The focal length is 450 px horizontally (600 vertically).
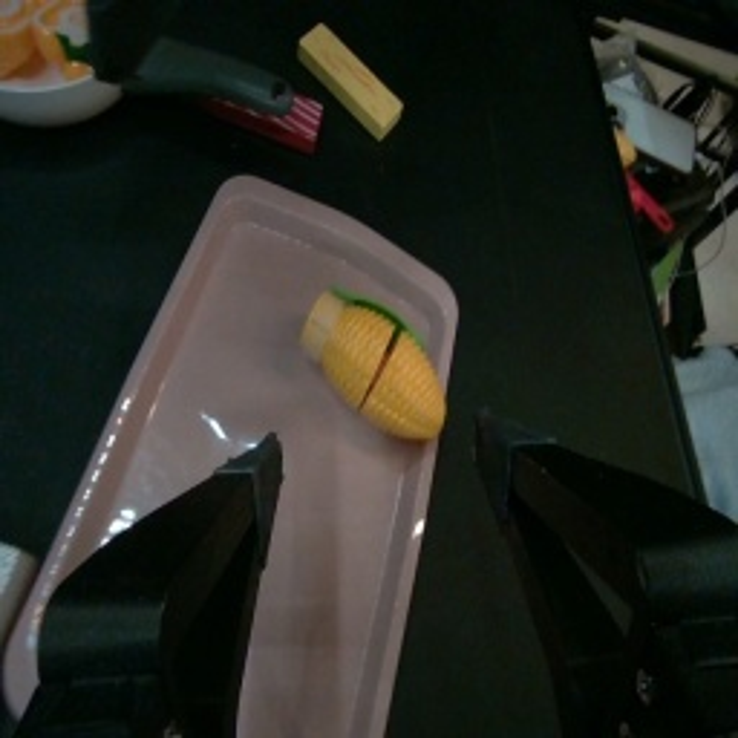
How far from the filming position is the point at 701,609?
7.2cm

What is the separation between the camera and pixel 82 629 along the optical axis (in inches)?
2.68

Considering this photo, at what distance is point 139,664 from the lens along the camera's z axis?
0.223 feet

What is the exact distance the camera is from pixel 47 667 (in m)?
0.067

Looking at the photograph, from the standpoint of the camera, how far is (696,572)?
7.3cm

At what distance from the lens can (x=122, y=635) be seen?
0.068 meters

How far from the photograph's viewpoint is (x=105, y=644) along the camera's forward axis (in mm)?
68

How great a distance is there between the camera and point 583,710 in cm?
9.8
